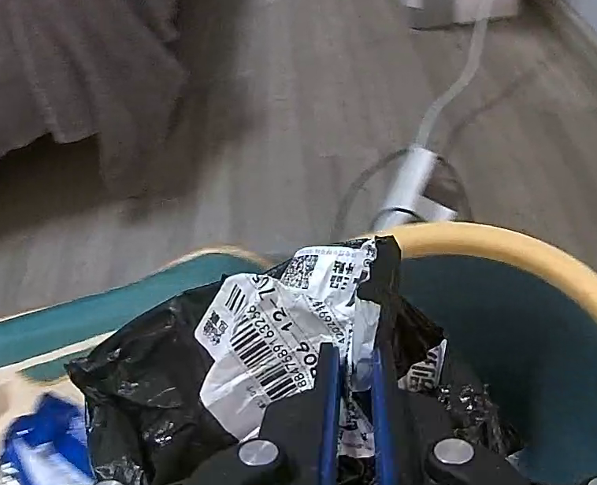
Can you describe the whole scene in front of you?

Your gripper's two fingers are at a crumpled black plastic bag with a torn white shipping label, by a dark teal bin with a yellowish rim. A blue and white item is at the lower left. Behind them is a grey-brown floor with a white power strip and cable, and grey fabric hangs at the upper left.

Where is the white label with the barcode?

On the crumpled black plastic

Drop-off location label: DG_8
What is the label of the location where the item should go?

DG_8

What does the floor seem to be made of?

The floor seems to be made of wood or wood-look planks.

camera to the spot at pixel 572,79 distance pls
Measure in inches. Round it.

Depth: 28 in.

Depth estimate for the spot at pixel 289,91, please. Measure in inches. Round it.

Approximately 34 in.

